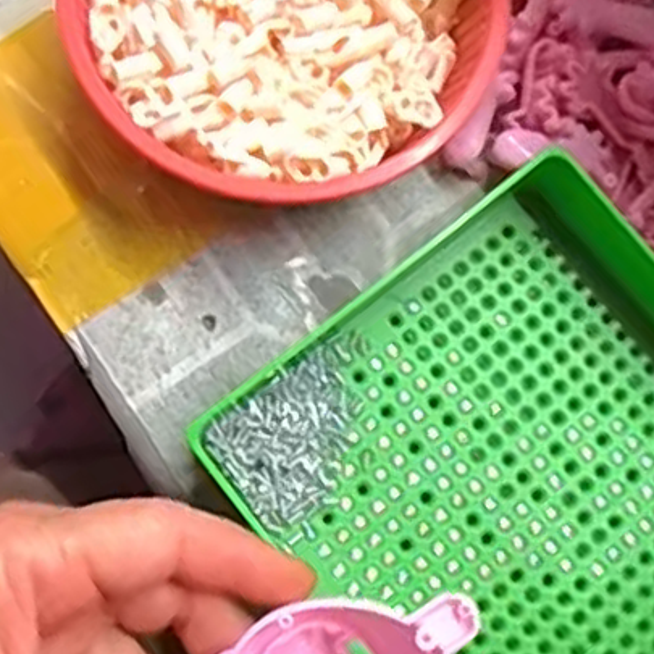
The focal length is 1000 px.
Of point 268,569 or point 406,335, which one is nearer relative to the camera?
point 268,569

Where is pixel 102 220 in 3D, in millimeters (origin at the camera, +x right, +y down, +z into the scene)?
(-75, -36, 327)

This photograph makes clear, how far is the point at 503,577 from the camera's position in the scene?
317 millimetres

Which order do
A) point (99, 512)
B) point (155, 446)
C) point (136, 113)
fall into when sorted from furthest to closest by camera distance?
point (155, 446) → point (136, 113) → point (99, 512)

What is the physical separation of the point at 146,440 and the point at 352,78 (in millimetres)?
134

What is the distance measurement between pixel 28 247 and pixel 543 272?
171 mm

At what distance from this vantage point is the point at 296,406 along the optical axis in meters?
0.31

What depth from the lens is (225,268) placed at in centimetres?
33.0

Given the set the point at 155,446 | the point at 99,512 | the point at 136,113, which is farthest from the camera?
the point at 155,446

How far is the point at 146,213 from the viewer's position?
330 millimetres

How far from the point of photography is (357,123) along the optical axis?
0.31m

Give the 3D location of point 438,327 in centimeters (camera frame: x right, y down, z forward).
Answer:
(3.6, 0.0, 32.8)

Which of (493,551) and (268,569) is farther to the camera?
(493,551)

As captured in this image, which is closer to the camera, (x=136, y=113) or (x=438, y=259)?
(x=136, y=113)

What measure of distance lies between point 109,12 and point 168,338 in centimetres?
10.6

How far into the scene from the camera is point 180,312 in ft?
1.07

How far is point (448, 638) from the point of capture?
237 mm

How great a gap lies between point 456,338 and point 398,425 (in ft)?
0.11

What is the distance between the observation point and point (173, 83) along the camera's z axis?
29.0cm

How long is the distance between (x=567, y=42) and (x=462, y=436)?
0.14 m

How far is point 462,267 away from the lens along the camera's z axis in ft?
1.09

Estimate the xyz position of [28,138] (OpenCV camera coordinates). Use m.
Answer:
(-0.101, -0.064, 0.326)

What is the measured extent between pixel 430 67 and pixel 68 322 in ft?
0.48
